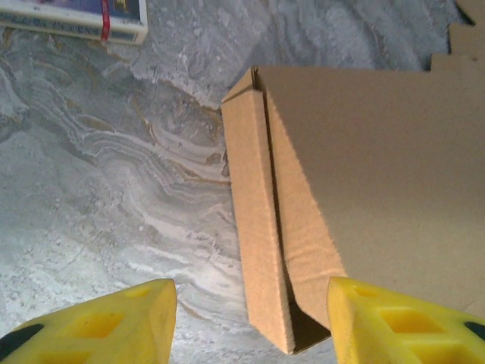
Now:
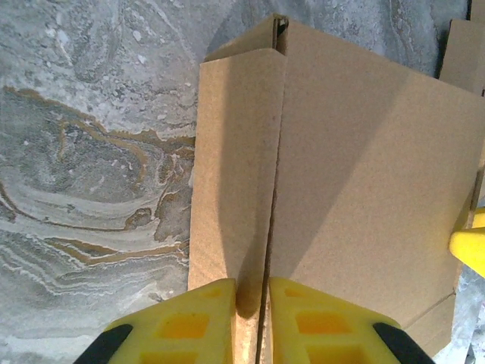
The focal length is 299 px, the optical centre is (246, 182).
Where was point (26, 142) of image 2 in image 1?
[164, 106]
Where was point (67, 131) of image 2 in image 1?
[182, 103]
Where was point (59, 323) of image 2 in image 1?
[168, 213]
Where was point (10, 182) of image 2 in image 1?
[155, 124]
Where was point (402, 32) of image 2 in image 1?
[390, 62]
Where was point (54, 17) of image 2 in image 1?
[182, 48]
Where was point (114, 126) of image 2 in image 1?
[204, 103]
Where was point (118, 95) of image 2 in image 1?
[207, 88]
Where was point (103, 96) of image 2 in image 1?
[200, 87]
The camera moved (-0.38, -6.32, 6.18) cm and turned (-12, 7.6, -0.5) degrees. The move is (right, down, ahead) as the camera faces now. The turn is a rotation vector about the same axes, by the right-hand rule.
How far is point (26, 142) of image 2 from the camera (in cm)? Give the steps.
Same point in image 1: (164, 106)
Lens distortion: small
With the camera's turn undone = (164, 106) rotated by (12, -7.6, 0.5) degrees = (111, 27)
Disparity in y = 27 − 142 = -115 px
Pixels from centre = 27 − 182 = -155 px
Depth = (focal length × move down − pixels from centre × move ahead) / disparity = (299 × (-6.32) − (-155) × 6.18) / (-115) = (-1889.68 − (-957.9)) / (-115) = -931.78 / (-115) = 8.1 cm
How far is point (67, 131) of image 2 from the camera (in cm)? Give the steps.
Same point in image 1: (182, 103)
Lens distortion: small
With the camera's turn undone = (182, 103) rotated by (12, -7.6, 0.5) degrees = (132, 25)
Disparity in y = 25 − 131 = -106 px
Pixels from centre = 25 − 182 = -157 px
Depth = (focal length × move down − pixels from centre × move ahead) / disparity = (299 × (-6.32) − (-157) × 6.18) / (-106) = (-1889.68 − (-970.26)) / (-106) = -919.42 / (-106) = 8.7 cm
